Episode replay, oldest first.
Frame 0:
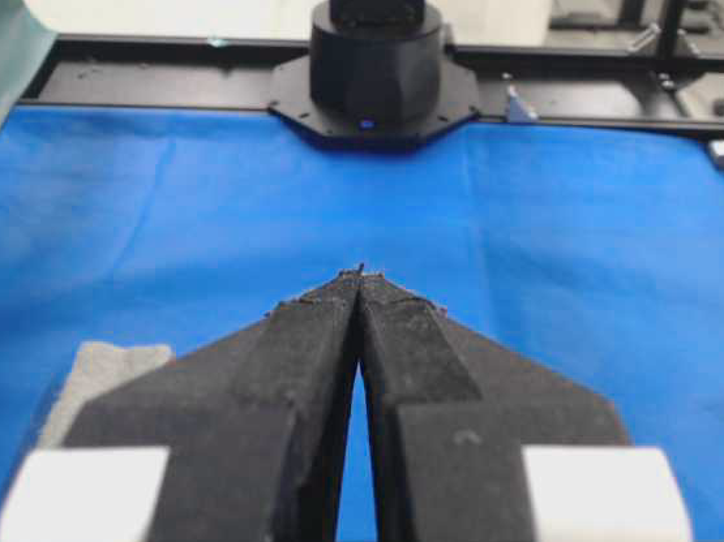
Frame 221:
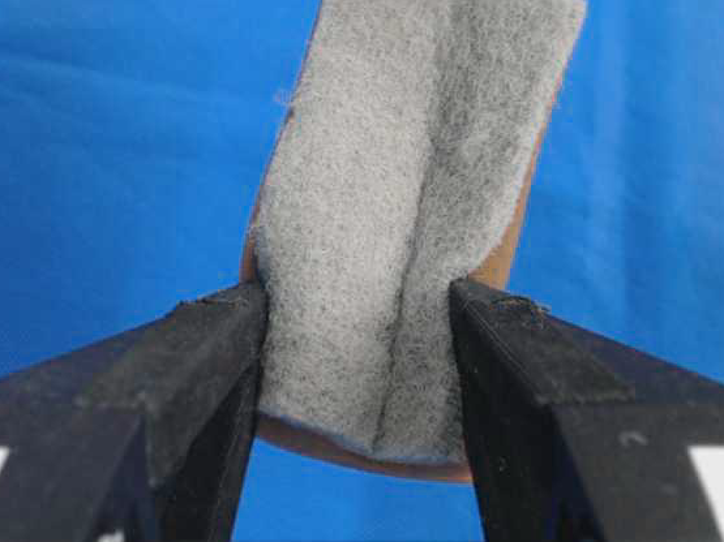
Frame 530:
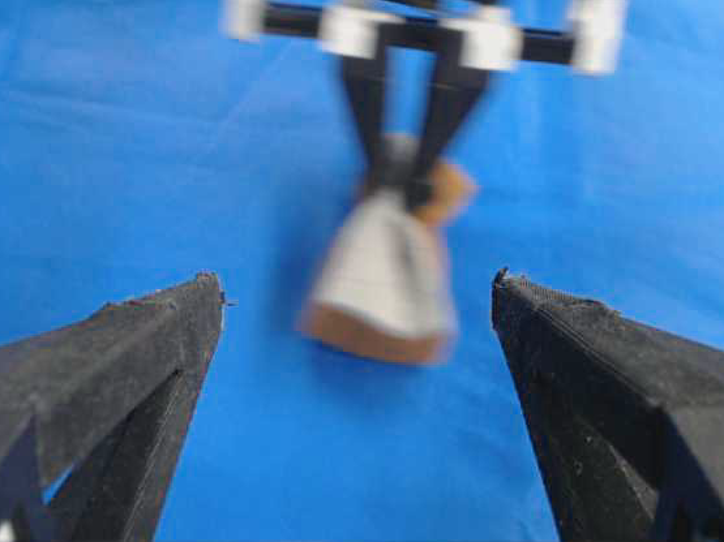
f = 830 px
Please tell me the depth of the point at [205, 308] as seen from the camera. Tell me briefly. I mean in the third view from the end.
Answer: That's 22.6 inches.
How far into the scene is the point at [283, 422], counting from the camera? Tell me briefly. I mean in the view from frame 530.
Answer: About 13.3 inches.
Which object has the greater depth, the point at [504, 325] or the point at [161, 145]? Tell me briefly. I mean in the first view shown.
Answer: The point at [161, 145] is further.
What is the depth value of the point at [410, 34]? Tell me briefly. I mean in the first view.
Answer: Maybe 28.4 inches.
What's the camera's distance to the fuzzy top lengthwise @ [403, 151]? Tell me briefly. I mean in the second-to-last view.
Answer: Roughly 6.2 inches.
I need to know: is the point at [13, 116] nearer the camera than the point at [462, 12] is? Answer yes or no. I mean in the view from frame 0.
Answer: Yes
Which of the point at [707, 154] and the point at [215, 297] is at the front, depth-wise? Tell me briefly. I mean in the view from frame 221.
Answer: I'd say the point at [215, 297].
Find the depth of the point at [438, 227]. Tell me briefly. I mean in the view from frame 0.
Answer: 26.2 inches.
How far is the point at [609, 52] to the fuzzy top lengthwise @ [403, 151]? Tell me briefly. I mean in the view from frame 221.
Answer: 8.8 inches
